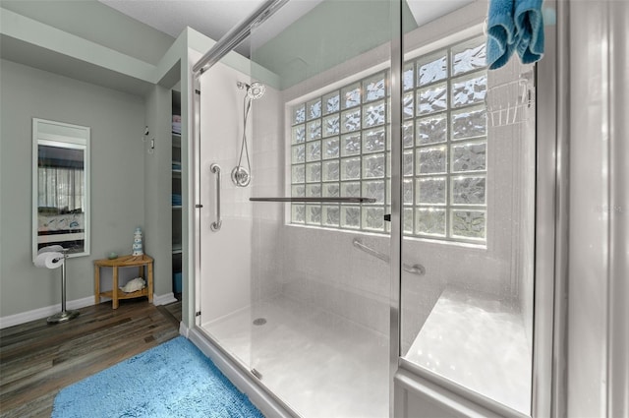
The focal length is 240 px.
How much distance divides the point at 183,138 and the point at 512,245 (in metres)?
2.14

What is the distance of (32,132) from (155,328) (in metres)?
1.99

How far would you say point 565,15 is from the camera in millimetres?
506

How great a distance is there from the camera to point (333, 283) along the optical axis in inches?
59.9

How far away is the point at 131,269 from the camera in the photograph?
2.68m

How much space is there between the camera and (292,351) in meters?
1.52

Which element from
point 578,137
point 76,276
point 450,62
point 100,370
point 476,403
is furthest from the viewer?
point 76,276

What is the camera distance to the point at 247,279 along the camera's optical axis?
2033 millimetres

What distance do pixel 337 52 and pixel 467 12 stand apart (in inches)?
26.4

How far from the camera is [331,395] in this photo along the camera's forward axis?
125 cm

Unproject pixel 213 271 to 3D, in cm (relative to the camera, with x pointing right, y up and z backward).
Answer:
(-82, -51, -196)

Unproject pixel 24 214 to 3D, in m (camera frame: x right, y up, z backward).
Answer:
(-2.48, -0.05, -2.07)

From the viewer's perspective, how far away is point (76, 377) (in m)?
1.44

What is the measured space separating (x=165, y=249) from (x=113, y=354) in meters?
1.07

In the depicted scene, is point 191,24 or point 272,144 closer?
point 272,144

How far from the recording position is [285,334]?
1606 millimetres

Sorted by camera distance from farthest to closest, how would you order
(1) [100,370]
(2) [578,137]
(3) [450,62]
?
(1) [100,370], (3) [450,62], (2) [578,137]

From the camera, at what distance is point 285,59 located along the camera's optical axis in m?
1.66

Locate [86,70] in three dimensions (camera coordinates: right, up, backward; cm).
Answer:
(-204, 124, -217)

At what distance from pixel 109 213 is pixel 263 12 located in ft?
7.99

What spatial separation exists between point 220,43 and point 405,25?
4.31 feet

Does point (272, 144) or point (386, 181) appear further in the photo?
point (272, 144)

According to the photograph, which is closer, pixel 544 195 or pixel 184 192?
pixel 544 195
